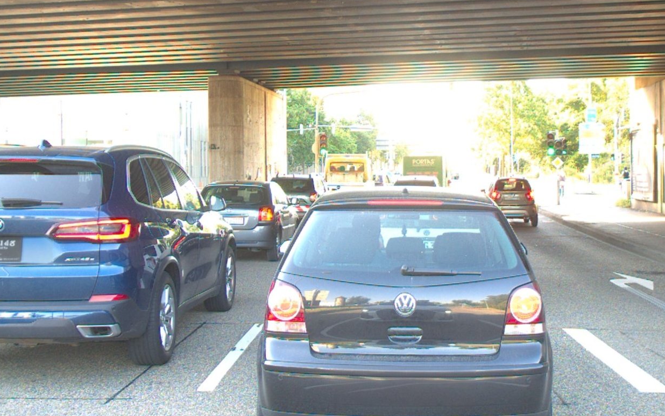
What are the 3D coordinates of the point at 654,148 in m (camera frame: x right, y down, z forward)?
(11.84, -2.09, 31.23)

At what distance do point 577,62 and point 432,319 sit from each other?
27.0 meters

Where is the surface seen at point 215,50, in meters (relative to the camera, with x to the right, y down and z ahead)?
(-3.49, -4.48, 26.04)

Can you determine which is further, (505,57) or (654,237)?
(505,57)

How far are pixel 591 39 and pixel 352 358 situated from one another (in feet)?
70.7

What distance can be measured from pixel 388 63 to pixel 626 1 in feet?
38.5

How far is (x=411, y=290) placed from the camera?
14.4ft

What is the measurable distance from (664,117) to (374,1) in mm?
16016

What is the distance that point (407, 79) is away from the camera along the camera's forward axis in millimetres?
35335

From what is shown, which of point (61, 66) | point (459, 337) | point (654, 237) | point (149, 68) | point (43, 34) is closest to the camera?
point (459, 337)

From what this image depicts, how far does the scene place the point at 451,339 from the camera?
14.3 ft

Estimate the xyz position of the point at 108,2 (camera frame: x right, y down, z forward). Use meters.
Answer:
(-4.78, -4.20, 18.79)

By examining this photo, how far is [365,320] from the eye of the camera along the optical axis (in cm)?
437

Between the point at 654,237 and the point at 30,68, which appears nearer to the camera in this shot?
the point at 654,237

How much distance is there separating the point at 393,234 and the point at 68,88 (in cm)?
3536

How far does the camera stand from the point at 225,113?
3028cm

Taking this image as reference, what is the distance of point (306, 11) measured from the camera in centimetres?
1981

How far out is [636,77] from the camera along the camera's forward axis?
114ft

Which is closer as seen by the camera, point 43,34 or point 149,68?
point 43,34

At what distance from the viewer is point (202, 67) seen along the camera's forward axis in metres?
31.4

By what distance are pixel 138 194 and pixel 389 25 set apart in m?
15.6

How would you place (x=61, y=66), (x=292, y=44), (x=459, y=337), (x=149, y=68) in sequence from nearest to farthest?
1. (x=459, y=337)
2. (x=292, y=44)
3. (x=61, y=66)
4. (x=149, y=68)

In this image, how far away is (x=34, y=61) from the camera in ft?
94.6
